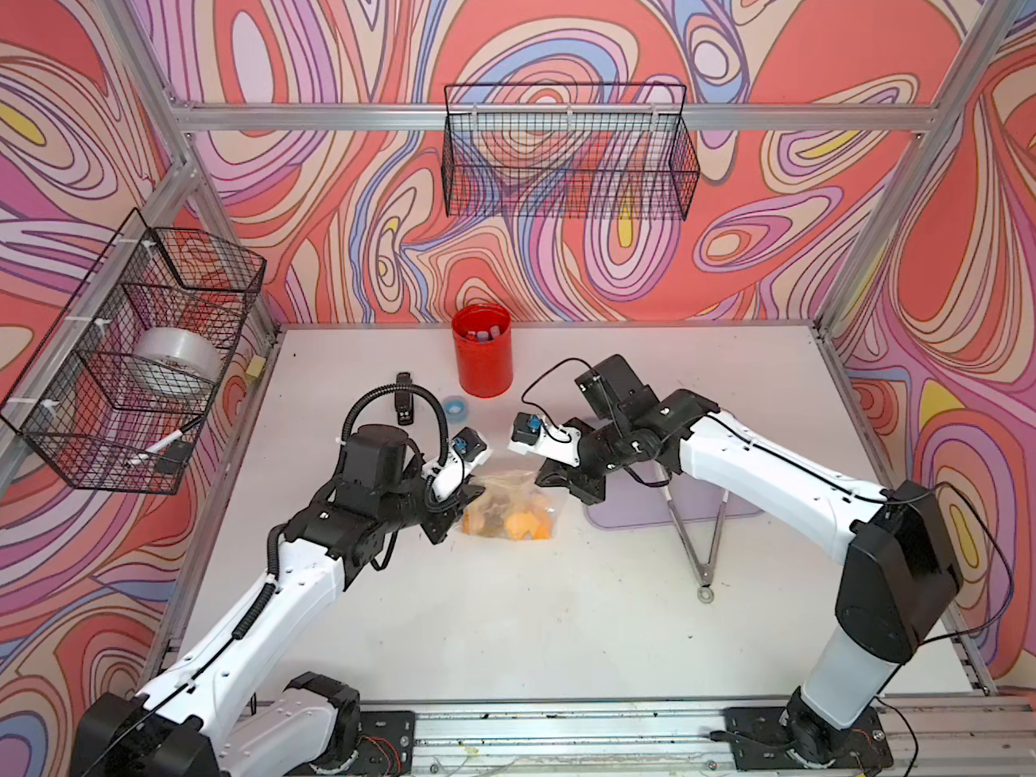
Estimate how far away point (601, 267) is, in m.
1.172
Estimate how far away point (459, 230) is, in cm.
109.7
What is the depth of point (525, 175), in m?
1.026
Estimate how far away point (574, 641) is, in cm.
83.6
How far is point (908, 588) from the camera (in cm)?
46.1
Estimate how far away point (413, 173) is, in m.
1.007
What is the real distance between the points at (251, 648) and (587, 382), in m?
0.424
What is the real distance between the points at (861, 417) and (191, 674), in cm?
116.4
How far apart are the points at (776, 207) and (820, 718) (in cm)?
81.0
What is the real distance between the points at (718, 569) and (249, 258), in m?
0.849
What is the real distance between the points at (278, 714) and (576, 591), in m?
0.443
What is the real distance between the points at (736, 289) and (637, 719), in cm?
82.7
